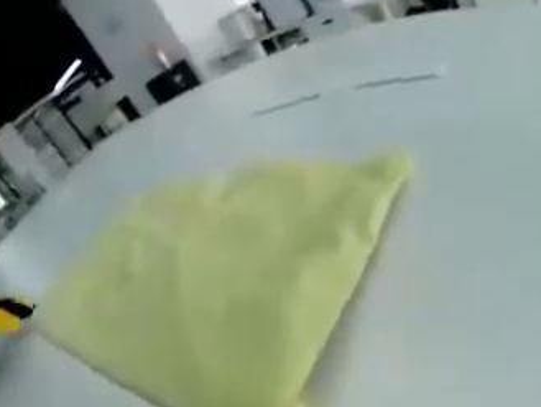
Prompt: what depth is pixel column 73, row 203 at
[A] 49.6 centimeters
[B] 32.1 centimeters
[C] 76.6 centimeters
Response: [C] 76.6 centimeters

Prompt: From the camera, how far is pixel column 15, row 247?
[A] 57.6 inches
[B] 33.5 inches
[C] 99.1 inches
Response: [B] 33.5 inches

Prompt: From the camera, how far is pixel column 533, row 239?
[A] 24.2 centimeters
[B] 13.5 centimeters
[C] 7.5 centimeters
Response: [B] 13.5 centimeters

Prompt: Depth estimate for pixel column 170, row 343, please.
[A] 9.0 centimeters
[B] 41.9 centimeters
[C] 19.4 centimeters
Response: [C] 19.4 centimeters

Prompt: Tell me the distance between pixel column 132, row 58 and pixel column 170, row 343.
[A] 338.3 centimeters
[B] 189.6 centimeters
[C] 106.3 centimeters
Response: [A] 338.3 centimeters

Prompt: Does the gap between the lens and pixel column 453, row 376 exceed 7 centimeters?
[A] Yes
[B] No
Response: [A] Yes

